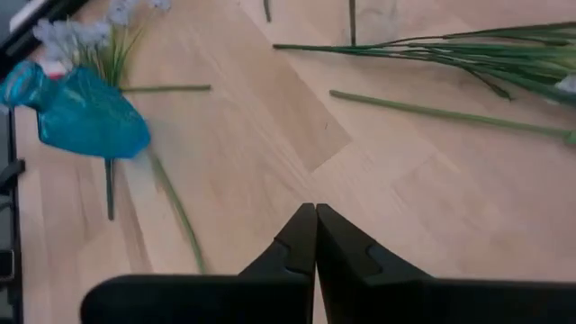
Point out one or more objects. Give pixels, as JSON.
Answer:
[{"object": "blue glass vase", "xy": [77, 110]}]

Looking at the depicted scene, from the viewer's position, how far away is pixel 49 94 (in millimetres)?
262

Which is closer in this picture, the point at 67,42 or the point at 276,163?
the point at 276,163

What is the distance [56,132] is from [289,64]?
238 mm

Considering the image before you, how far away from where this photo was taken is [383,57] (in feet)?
0.869

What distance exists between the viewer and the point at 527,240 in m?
0.188

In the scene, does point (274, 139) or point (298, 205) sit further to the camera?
point (274, 139)

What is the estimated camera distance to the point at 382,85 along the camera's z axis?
26.2 centimetres

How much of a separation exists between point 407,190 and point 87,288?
1.125 feet

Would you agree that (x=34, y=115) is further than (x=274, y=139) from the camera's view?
Yes

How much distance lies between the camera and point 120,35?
449 mm

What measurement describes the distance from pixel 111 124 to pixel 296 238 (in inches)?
11.88

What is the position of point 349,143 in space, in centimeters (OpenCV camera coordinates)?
(5.4, -1.8, 25.6)

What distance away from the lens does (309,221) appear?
86 millimetres

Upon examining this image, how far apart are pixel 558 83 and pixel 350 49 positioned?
158mm

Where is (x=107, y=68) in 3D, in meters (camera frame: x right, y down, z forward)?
(-0.266, -0.141, 0.424)

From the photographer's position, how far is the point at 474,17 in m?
0.251

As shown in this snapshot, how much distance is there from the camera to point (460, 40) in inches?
9.78
